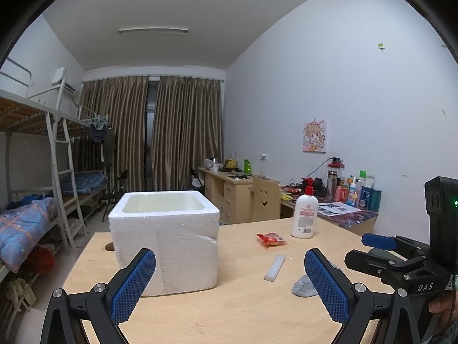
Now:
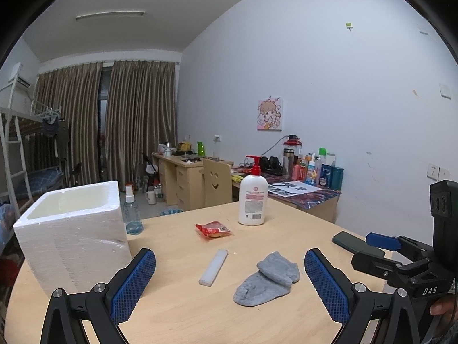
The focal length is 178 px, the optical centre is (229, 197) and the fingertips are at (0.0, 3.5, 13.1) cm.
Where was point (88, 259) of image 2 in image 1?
[183, 250]
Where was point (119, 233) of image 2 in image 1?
[216, 231]
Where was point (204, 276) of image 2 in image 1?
[268, 273]
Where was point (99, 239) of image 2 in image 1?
[198, 234]
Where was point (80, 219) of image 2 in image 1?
[186, 217]
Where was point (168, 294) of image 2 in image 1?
[239, 286]
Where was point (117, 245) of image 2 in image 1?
[211, 240]
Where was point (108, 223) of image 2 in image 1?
[209, 223]
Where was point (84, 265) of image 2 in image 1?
[178, 255]
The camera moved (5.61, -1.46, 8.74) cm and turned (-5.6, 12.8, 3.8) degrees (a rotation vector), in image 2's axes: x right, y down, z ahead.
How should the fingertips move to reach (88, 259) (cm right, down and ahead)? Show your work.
In image 1: (183, 250)
Lens distortion: too large to triangulate
Estimated depth: about 16.4 cm
Right of the camera: about -18.3 cm
Down from the camera: about 8.0 cm
Offset = (right, down, depth) - fingertips = (-18.3, 8.0, 16.4) - (0.0, 3.5, 13.1) = (-18.3, 4.5, 3.3) cm
Is that point where the fingertips would close? no
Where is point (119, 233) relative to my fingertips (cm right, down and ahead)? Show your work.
In image 1: (216, 231)
Lens distortion: too large to triangulate
Estimated depth: about 18.9 cm
Right of the camera: about -13.8 cm
Down from the camera: about 4.5 cm
Offset = (right, down, depth) - fingertips = (-13.8, 4.5, 18.9) - (0.0, 3.5, 13.1) = (-13.8, 1.0, 5.8) cm
Is that point where the fingertips would close? no
